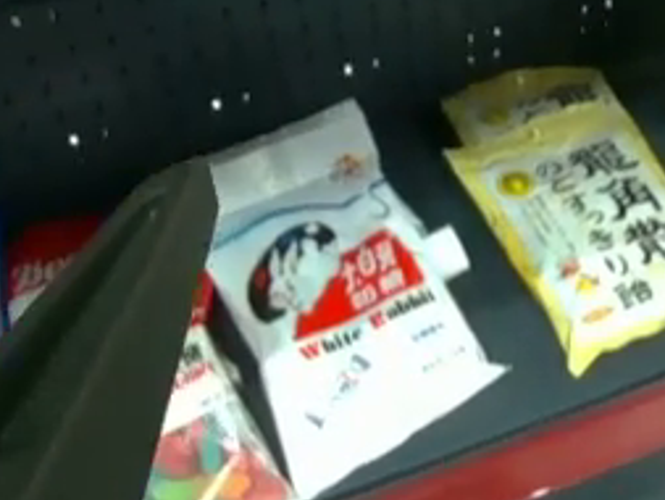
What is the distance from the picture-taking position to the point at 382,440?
49.3 cm

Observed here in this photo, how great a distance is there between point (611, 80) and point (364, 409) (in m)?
0.362

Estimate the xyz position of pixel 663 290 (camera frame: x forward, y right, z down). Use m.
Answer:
(0.519, 0.209, 0.027)

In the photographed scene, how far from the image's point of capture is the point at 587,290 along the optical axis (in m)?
0.520

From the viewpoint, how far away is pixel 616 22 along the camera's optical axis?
2.196 ft

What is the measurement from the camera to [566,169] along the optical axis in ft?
1.903

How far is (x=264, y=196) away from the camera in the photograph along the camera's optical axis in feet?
1.869

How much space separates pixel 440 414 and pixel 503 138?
8.56 inches

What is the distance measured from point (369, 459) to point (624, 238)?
21.4 cm

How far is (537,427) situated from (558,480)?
4.4 centimetres

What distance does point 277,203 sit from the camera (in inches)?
22.25

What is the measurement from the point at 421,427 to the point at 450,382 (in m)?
0.030

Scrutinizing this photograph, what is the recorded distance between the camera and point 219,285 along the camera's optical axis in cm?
53.4

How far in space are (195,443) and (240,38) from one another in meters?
0.270

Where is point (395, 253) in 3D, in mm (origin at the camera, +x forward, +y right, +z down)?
(531, 40, 3)

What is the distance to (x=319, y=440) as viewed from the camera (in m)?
0.492

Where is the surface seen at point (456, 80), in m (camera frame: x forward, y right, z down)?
(0.671, 0.098, -0.133)

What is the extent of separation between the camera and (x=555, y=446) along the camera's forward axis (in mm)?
502
